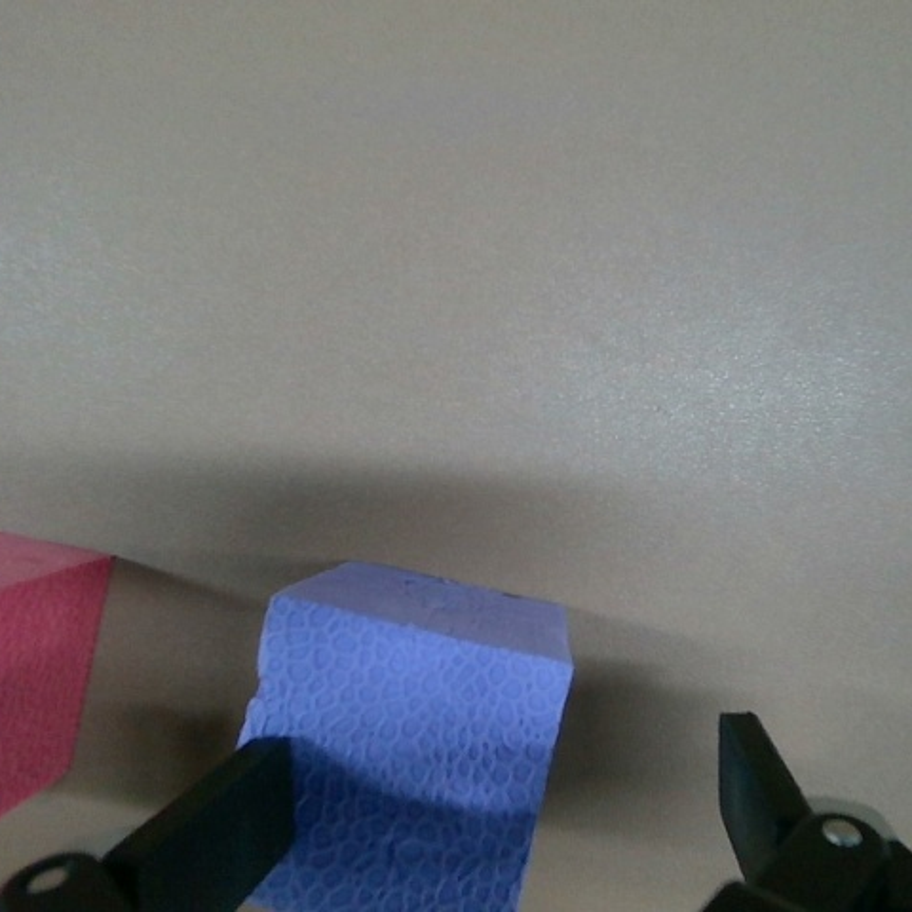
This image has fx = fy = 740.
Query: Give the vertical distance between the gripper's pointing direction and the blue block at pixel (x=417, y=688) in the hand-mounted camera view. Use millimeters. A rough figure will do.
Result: Moving 18mm up aligns it.
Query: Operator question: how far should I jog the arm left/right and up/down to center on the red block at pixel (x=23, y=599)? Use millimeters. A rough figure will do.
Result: 107mm to the left and 29mm up, roughly.
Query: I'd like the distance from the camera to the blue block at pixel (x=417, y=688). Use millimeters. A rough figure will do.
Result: The blue block at pixel (x=417, y=688) sits about 141mm away.
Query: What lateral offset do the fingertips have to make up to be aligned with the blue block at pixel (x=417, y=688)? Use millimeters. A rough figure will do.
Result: Best guess: 16mm to the left.
